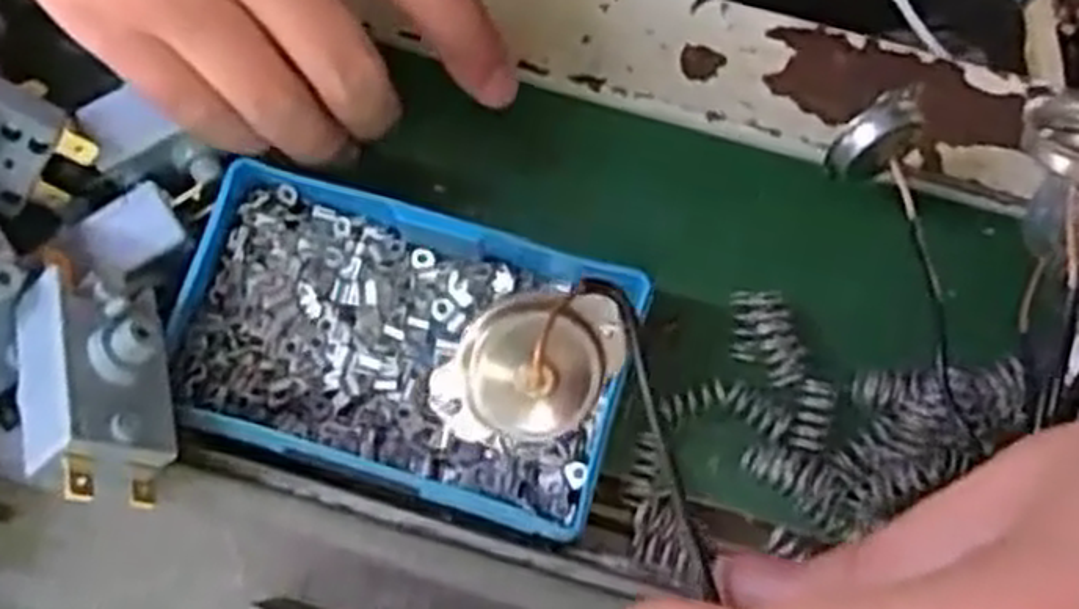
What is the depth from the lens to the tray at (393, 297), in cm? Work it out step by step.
Edge pixels: (181, 284), (613, 410)
Actual size parallel to the image plane ~ 11.7 cm
Apparent size = sqrt((613 - 181)**2 + (410 - 284)**2) = 450 px
Focal length ~ 1140 px
Distance = focal length * actual size / apparent size = 1140 * 11.7 / 450 = 29.6 cm
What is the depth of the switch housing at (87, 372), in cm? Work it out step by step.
Edge pixels: (90, 291), (90, 500)
Actual size parallel to the image plane ~ 4.9 cm
Apparent size = 500 - 291 = 209 px
Distance = focal length * actual size / apparent size = 1140 * 4.9 / 209 = 26.7 cm
